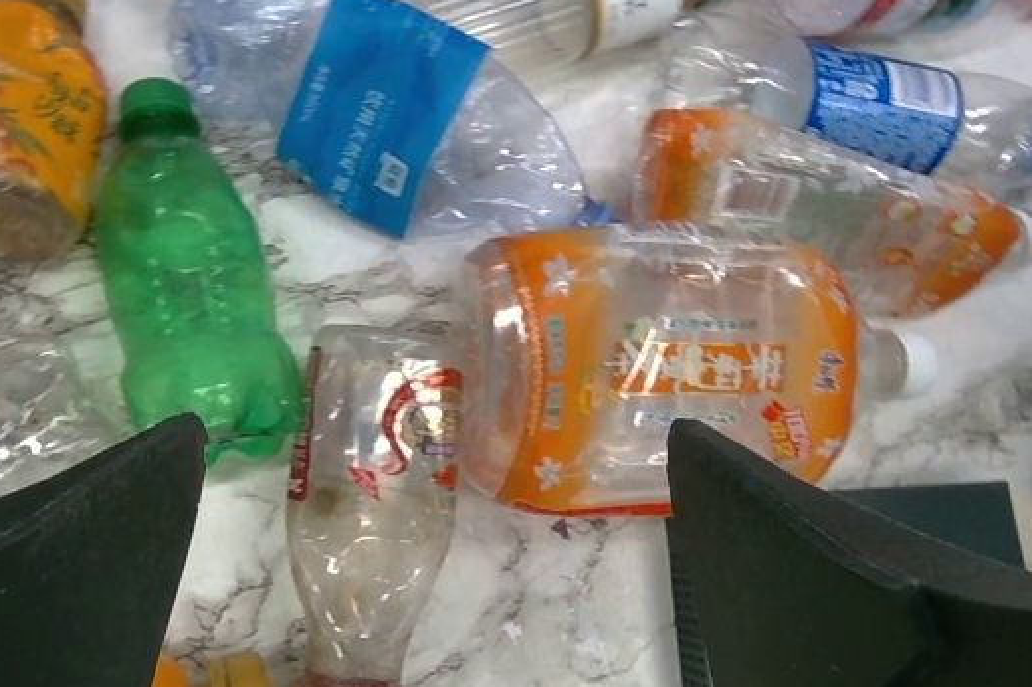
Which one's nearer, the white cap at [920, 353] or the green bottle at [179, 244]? the green bottle
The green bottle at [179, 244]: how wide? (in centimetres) about 5.6 cm
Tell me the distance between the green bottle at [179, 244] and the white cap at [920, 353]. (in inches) about 11.5 in
